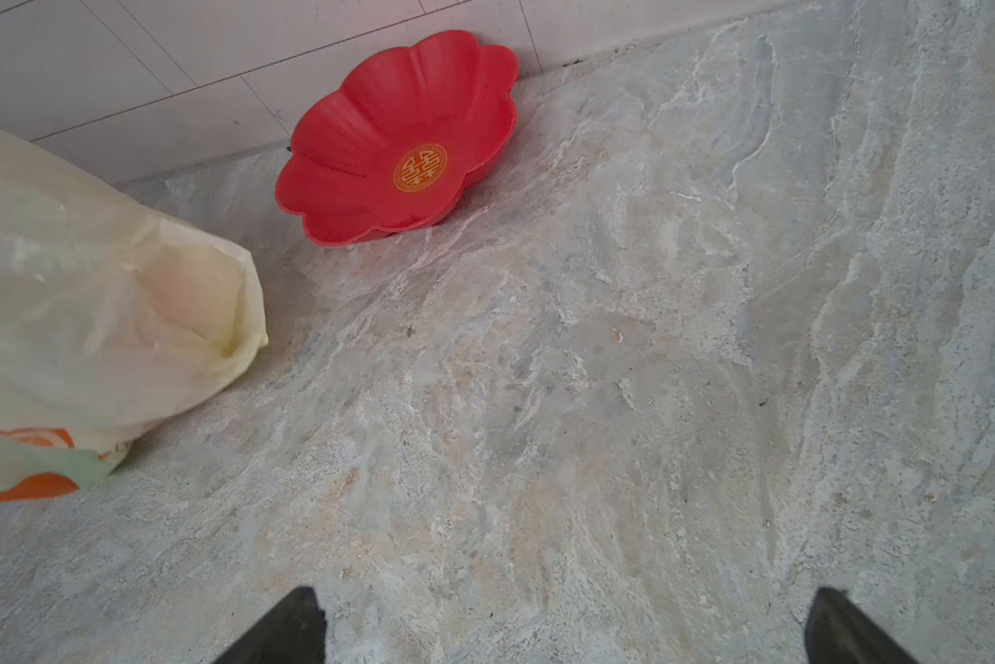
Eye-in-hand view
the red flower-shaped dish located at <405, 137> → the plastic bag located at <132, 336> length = 297 millimetres
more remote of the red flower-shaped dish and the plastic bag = the red flower-shaped dish
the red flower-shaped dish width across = 244 millimetres
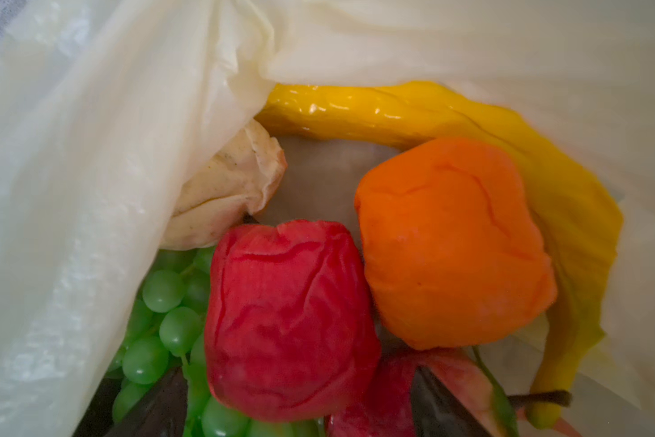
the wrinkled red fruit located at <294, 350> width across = 54 millimetres
